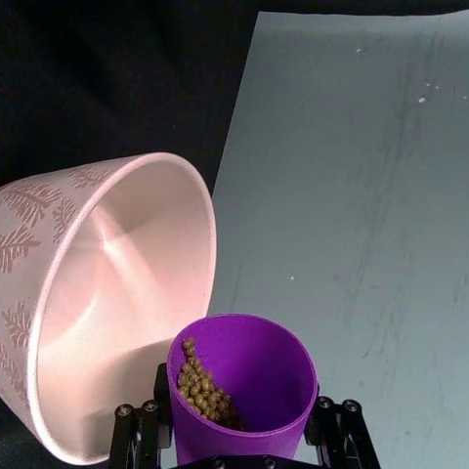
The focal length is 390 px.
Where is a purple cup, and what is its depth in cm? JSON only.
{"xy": [257, 361], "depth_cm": 15.9}
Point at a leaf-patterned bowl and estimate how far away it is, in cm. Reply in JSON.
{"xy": [78, 268], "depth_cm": 21.9}
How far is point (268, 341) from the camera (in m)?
0.156
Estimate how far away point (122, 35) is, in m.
0.234
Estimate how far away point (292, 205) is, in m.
0.659
